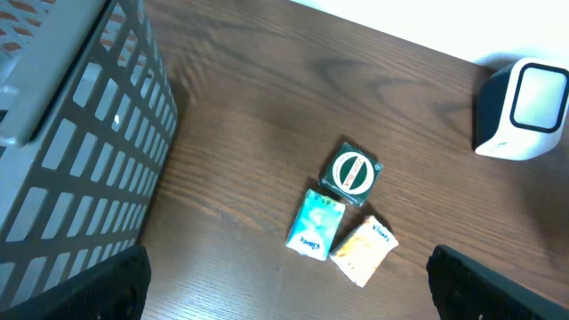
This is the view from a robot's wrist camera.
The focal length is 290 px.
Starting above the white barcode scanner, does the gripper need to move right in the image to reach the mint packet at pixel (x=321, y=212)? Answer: no
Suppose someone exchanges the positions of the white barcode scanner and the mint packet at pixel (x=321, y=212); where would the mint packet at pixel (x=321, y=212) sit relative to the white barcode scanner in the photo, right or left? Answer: right
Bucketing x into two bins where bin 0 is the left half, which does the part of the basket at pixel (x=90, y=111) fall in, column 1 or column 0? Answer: column 0
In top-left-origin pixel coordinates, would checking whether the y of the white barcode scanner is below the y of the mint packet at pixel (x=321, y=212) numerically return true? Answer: yes
